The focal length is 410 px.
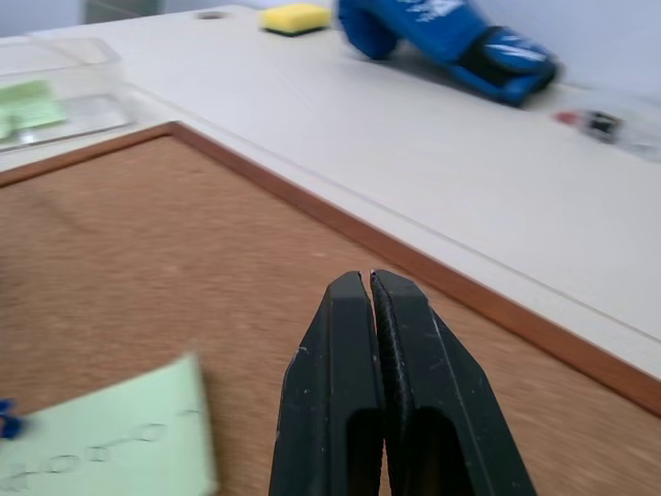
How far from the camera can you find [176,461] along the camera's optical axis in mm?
132

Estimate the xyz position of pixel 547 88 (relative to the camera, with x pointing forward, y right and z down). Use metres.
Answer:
(0.504, 0.280, -0.198)

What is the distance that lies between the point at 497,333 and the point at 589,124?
320 millimetres

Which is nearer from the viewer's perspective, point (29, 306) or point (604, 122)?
point (29, 306)

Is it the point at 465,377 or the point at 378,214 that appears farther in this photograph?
the point at 378,214

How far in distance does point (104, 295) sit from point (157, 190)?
96 millimetres

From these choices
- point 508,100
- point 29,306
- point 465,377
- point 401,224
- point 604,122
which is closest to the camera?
point 465,377

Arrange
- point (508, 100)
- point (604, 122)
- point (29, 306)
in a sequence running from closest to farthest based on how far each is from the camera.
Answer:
1. point (29, 306)
2. point (604, 122)
3. point (508, 100)

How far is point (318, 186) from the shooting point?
299 mm

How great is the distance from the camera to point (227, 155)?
30.3 cm

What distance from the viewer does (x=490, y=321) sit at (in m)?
0.187

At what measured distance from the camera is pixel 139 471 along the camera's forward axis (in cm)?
12.9

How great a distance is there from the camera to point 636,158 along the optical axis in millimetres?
359

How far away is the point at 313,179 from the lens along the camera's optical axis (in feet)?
1.009

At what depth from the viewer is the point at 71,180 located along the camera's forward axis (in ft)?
0.888

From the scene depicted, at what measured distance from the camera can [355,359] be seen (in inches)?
2.53

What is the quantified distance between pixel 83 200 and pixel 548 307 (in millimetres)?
279

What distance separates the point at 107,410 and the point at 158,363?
2.4cm

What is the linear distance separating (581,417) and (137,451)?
0.162m

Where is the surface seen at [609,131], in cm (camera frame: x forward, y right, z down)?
(38.2, 27.2, -10.9)

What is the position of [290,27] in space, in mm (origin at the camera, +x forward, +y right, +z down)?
(659, -57, -358)

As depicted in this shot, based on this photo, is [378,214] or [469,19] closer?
[378,214]
